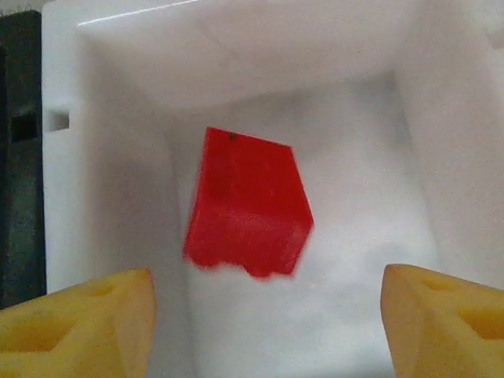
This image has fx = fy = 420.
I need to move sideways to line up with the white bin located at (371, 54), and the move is 4.3cm to the right.
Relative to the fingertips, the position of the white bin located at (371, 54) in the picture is higher.
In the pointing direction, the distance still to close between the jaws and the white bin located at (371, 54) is 9.4cm.
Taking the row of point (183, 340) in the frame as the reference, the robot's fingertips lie above it.
